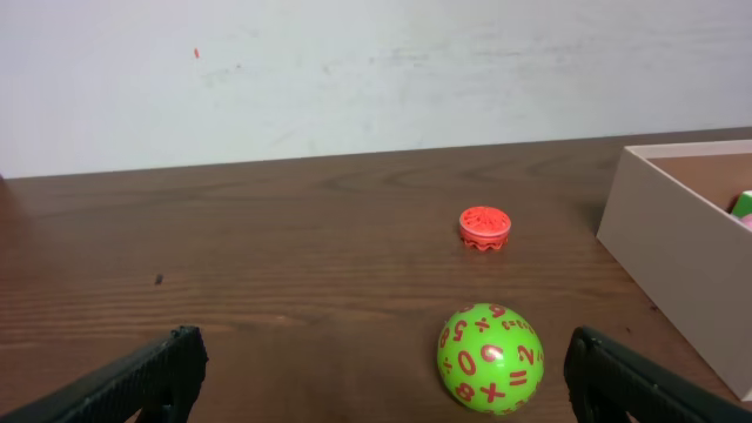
If a function returns true when its first argument is farther from the camera, does `check(the green ball, the orange disc)` return true?
no

Suppose the image is mirrored across its horizontal midline. Is the green ball then right or left of centre?
right

If the camera pans steadily, which direction, left or right, makes the green ball drop out of view soonest?
left

On which side of the orange disc, right or left as the camera sees it, should a brace go so it doesn't tip when the gripper pulls it sideways?
left

